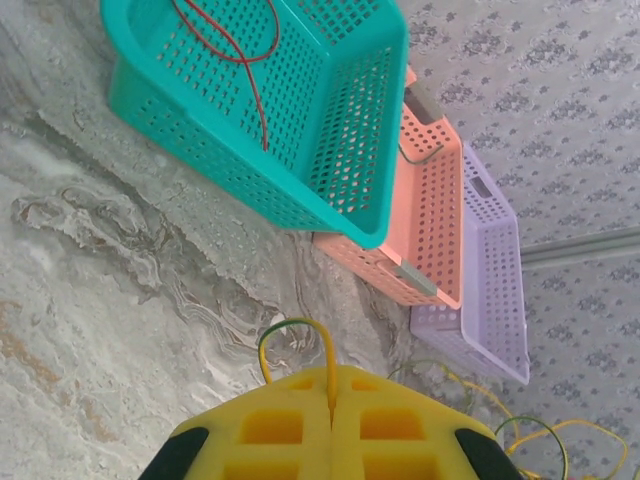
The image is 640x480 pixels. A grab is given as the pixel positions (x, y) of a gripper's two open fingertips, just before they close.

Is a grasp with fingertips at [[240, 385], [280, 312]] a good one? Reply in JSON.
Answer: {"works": true}

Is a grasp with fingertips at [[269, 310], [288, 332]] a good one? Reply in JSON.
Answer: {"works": true}

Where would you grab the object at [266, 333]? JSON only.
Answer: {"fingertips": [[241, 387], [281, 312]]}

